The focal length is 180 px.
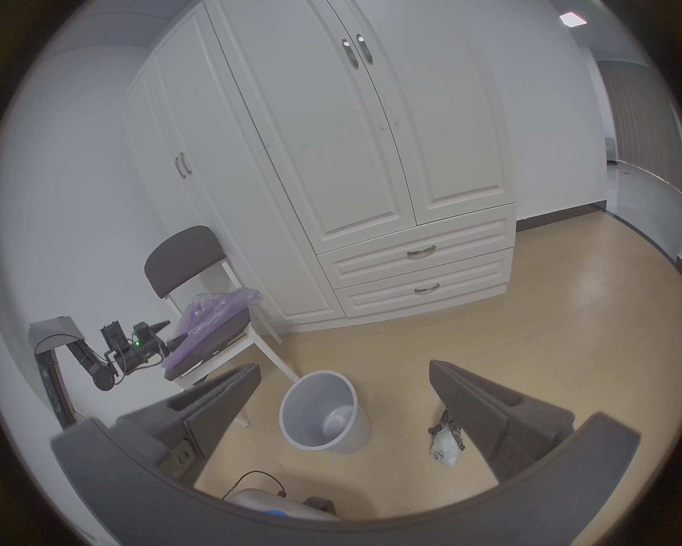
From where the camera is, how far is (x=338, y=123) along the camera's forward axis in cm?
46.5

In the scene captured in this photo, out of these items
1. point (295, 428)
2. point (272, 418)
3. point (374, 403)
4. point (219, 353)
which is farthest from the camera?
point (272, 418)

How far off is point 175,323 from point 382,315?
49.50 inches

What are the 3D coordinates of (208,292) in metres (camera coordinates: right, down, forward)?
(-0.807, 0.112, 0.972)

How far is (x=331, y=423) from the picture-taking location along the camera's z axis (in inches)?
22.03

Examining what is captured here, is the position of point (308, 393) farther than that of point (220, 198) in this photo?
No

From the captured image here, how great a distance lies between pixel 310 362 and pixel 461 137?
1084 millimetres

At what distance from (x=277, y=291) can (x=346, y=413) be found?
2.038 ft

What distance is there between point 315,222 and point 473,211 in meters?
0.572

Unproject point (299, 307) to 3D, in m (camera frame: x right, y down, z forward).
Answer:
(-0.209, 0.171, 0.922)

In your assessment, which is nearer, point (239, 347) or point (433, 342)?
point (239, 347)

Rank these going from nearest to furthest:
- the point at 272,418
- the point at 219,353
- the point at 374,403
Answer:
the point at 219,353
the point at 374,403
the point at 272,418

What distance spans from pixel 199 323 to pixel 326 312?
0.571 meters

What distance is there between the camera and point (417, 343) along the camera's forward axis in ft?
2.369

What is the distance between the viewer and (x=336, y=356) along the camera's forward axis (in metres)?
0.831

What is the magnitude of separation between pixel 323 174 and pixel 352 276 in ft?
1.344

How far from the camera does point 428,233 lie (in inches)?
24.14

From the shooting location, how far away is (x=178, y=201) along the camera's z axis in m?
0.671

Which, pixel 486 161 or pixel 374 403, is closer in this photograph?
pixel 486 161

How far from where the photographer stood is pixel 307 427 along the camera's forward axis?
48.2 cm

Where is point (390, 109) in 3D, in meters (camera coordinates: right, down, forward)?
(0.147, -0.481, 0.420)

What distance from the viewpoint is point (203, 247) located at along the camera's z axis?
2.296 ft

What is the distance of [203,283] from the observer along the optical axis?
0.944 metres
